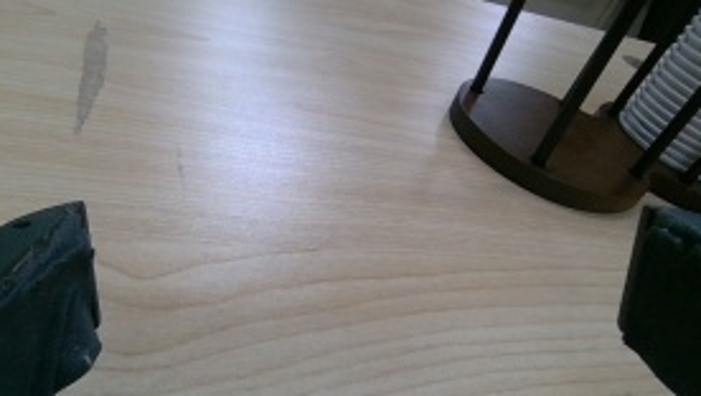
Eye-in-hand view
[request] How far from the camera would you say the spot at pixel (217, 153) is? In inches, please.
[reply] 8.2 inches
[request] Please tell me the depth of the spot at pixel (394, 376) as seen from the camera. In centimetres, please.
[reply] 15.5 centimetres
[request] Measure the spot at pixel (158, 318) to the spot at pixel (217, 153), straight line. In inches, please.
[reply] 3.2 inches
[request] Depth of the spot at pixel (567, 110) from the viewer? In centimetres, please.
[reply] 25.2 centimetres
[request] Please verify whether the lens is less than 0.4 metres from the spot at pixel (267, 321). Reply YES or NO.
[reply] YES
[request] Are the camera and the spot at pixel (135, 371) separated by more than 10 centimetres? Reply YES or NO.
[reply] YES
